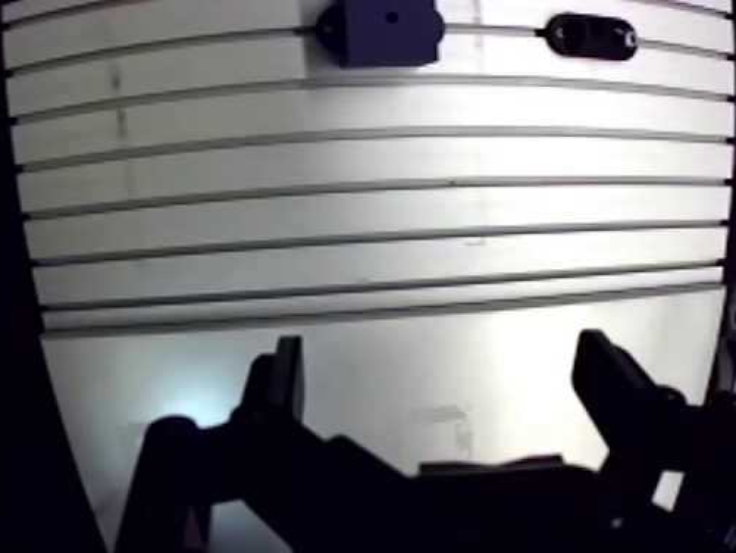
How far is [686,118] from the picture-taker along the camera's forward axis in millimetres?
542

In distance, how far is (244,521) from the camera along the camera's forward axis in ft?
2.060

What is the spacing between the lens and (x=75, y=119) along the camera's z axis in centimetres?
47.8

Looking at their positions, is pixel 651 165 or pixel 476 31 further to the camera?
pixel 651 165

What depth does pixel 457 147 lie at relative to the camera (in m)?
0.528

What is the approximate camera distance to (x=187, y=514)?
9.1cm

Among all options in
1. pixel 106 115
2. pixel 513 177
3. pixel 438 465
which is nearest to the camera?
pixel 106 115

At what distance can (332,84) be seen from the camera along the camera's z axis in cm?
50.1

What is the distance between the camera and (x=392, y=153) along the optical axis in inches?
20.61

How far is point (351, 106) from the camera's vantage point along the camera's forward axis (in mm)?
506

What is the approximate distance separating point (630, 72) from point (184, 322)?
533 mm

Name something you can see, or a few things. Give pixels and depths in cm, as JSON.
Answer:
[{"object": "plain smooth strip", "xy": [457, 384], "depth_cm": 59.3}, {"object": "block", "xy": [378, 30], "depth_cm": 42.3}]

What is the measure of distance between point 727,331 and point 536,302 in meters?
0.287

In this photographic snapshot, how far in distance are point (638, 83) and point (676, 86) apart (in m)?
0.053

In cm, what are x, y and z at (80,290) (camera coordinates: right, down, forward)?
(-29.6, 1.4, 52.7)

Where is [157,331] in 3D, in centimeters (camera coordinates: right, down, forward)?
(-21.1, 5.5, 54.0)

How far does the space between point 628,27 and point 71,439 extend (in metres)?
0.749

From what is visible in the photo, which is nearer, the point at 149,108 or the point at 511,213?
the point at 149,108
